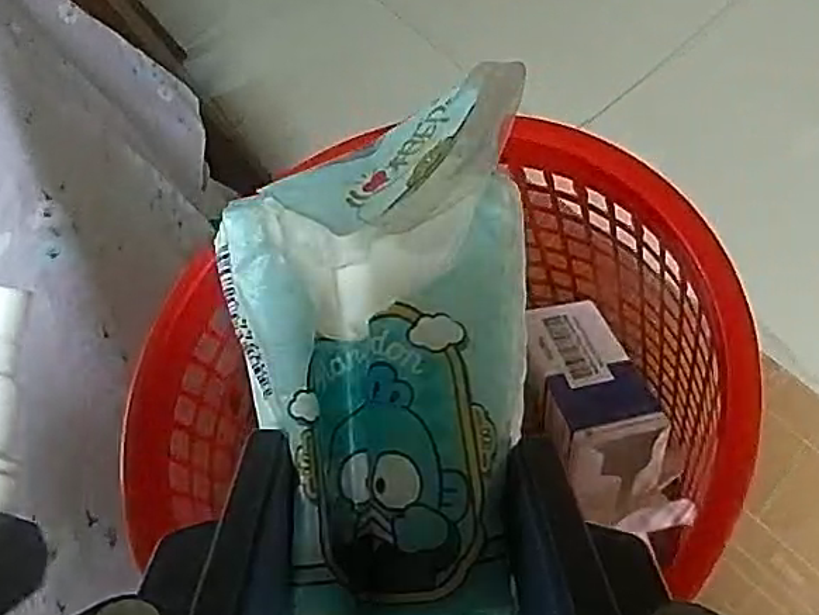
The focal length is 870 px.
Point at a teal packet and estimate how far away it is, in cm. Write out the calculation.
Pixel: (373, 279)
Edges: (252, 383), (523, 381)
Span in pixels = sqrt((523 - 252)^2 + (383 - 381)^2) = 271 px
Actual span ≈ 3.7 cm
Depth = focal length * actual span / span in pixels = 870 * 3.7 / 271 = 11.9 cm
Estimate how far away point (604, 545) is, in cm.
9.0
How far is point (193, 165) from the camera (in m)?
0.868
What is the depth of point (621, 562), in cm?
8.6
